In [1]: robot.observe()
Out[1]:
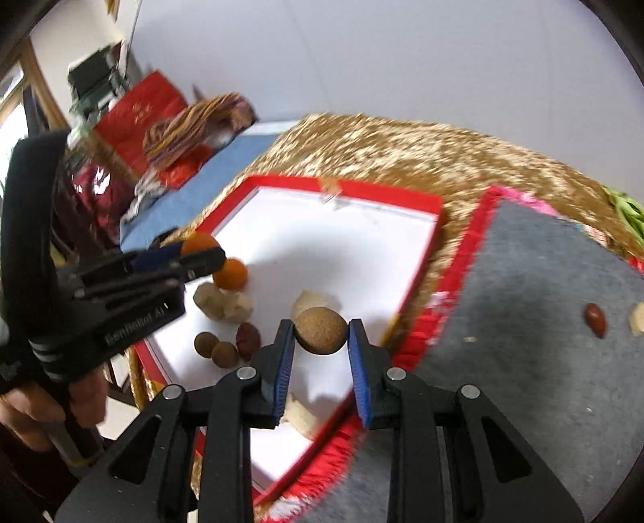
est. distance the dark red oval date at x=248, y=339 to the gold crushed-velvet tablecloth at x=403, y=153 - 270mm
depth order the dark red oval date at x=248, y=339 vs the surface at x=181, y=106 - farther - the surface at x=181, y=106
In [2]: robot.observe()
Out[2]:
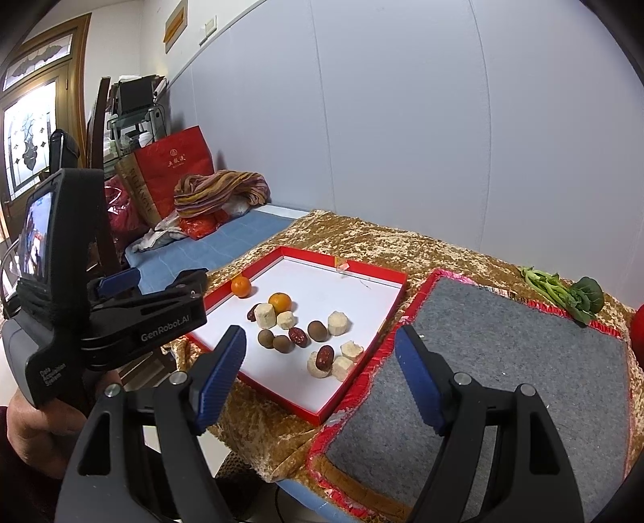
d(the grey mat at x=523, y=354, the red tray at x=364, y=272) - 295mm
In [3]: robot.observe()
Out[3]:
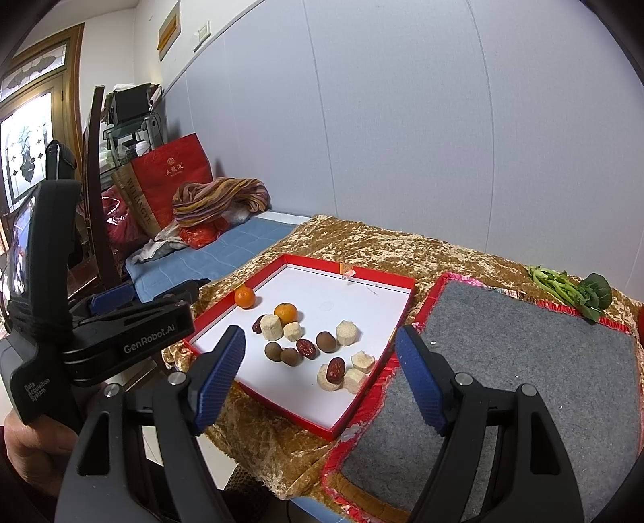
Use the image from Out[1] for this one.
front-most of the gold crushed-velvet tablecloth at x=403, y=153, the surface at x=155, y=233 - the gold crushed-velvet tablecloth at x=403, y=153
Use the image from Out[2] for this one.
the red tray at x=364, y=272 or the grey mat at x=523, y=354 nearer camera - the grey mat
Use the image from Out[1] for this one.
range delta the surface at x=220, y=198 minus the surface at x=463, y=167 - 161mm
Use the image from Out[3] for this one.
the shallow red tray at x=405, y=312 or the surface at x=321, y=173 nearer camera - the shallow red tray at x=405, y=312
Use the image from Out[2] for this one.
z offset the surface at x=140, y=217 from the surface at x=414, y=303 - 395mm
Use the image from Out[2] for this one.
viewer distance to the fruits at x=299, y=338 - 303mm
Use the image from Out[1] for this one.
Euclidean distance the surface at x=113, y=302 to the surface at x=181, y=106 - 823mm
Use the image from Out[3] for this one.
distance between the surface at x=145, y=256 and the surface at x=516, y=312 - 951mm
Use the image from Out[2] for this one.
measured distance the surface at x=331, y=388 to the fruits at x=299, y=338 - 79mm
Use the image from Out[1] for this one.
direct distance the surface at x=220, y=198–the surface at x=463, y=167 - 366mm
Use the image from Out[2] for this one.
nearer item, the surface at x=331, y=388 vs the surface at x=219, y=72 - the surface at x=331, y=388
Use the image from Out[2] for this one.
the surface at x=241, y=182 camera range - 759mm
